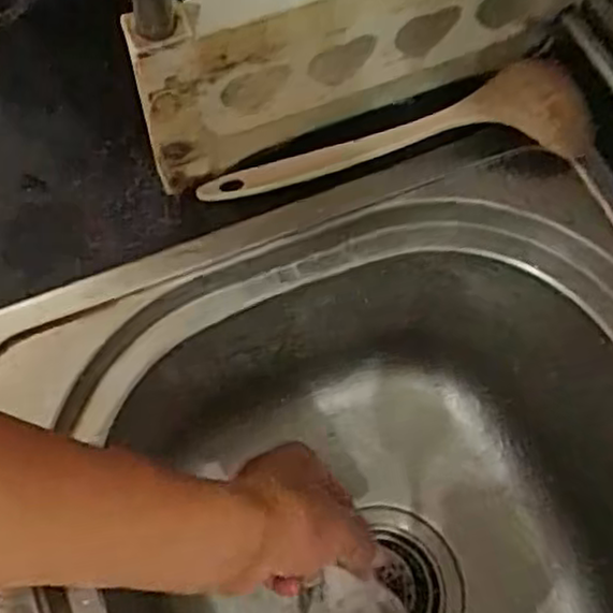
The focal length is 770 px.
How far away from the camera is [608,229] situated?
0.421m

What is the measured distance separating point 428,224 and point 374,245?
0.032 metres

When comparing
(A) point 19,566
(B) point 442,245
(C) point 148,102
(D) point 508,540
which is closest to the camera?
(A) point 19,566

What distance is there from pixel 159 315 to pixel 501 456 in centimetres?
29.8

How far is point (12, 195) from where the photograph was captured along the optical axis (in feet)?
1.399

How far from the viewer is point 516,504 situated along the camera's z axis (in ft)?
1.868

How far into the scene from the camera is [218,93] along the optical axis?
35.8 centimetres

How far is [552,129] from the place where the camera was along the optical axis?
41.6 centimetres

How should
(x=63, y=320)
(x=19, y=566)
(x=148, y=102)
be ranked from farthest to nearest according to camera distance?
(x=63, y=320) → (x=148, y=102) → (x=19, y=566)

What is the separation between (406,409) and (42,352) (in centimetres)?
28.3

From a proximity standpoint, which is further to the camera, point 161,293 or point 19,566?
point 161,293

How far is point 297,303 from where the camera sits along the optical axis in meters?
0.443

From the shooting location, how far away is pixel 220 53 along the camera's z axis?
1.082 feet

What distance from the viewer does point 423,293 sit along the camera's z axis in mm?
482

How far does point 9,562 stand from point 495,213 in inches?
11.58

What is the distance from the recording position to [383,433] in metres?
0.574

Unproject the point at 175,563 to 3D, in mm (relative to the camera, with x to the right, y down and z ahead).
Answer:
(-58, 112, 342)

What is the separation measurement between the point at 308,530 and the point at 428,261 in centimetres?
16.1

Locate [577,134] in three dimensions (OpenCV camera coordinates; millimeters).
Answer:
(147, -94, 423)

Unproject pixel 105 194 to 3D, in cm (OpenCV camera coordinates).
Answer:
(-11.1, -6.2, 42.0)

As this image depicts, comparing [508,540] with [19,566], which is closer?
[19,566]

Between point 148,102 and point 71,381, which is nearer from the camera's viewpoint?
point 148,102
